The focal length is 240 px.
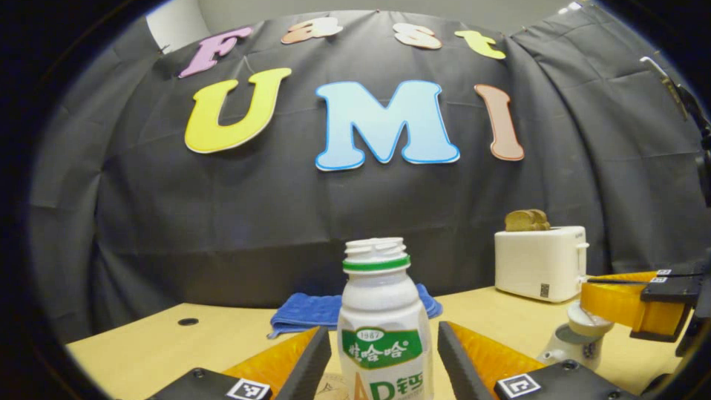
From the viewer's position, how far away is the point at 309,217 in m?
0.544

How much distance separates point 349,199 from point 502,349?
488mm

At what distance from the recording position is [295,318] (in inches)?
15.50

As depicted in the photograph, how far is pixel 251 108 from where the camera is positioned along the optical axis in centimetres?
58.9

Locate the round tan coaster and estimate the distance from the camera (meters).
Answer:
(332,396), 0.181 meters

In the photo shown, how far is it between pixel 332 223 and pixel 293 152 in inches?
8.85

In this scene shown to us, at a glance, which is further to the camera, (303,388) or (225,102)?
(225,102)

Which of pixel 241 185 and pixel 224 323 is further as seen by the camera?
pixel 241 185

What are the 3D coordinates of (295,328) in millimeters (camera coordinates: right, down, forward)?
(-123, 273, 381)

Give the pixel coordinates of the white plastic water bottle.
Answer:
(385, 346)

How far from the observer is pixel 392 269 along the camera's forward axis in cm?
11.6

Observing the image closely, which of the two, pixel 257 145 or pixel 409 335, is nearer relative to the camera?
pixel 409 335

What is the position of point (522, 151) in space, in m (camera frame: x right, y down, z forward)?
(0.514, -0.193, 0.598)

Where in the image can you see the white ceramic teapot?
[574, 342]

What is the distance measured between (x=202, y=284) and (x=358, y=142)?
1.958ft

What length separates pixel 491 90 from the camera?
2.083 ft

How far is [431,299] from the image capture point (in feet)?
1.440

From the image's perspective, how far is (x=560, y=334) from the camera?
0.124 metres

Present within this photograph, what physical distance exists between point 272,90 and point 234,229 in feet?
1.496

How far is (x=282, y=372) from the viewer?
0.081 metres
